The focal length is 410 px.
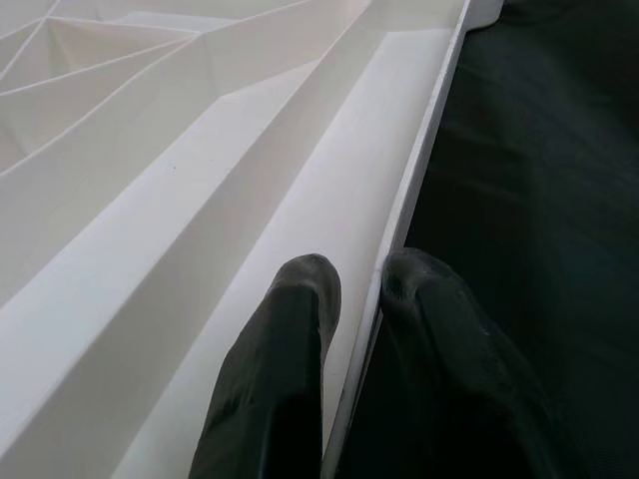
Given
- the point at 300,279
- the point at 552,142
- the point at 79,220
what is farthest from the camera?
the point at 552,142

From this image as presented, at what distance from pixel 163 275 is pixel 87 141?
88 millimetres

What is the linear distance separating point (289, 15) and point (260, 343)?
0.738 feet

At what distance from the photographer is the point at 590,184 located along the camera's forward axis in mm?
198

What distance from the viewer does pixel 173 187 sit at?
0.181 m

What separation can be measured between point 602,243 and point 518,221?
35 mm

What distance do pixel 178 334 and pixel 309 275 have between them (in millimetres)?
59

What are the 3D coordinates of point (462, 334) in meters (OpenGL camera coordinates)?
(0.022, -0.015, -0.063)

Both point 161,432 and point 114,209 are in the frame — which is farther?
point 114,209

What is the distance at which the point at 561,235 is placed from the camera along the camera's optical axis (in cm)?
17.7

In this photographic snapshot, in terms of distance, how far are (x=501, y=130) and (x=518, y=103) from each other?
3.5 cm

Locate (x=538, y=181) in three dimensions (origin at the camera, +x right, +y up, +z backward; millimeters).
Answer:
(109, 28, -202)

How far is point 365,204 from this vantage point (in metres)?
0.171

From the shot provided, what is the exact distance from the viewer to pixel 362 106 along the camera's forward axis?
0.225 metres

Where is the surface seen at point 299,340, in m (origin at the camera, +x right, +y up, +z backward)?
(-0.004, -0.017, -0.065)

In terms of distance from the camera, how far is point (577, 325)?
0.491 ft

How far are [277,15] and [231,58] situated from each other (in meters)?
0.037

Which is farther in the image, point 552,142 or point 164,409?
point 552,142

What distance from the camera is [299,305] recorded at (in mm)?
70

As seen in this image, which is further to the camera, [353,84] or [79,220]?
[353,84]

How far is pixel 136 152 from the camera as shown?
185 millimetres

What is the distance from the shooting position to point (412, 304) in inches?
2.91

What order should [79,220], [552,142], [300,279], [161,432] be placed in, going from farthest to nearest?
1. [552,142]
2. [79,220]
3. [161,432]
4. [300,279]
